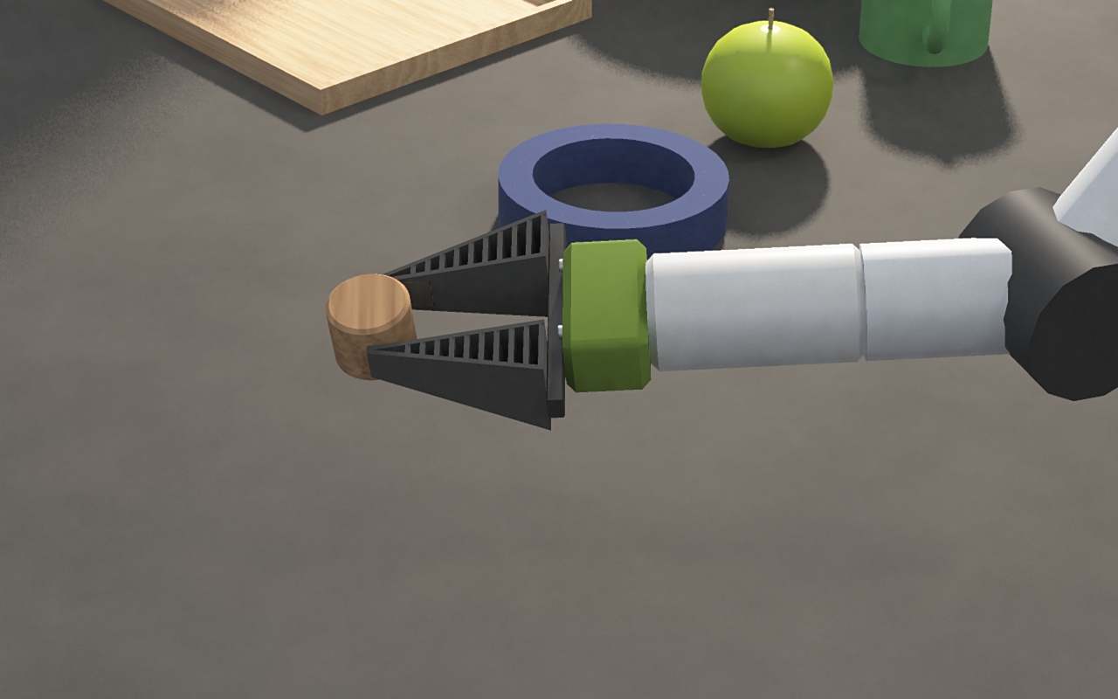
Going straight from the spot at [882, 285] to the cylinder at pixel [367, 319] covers 7.3 in.
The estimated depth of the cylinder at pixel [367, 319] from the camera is 35.9 in.
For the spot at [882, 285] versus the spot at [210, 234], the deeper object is the spot at [210, 234].
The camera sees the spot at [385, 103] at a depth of 50.8 in.
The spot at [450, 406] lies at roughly 41.0 in from the camera.
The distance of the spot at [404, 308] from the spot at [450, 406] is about 5.2 in.
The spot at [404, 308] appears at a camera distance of 36.0 in.
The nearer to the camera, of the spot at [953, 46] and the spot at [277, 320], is the spot at [277, 320].
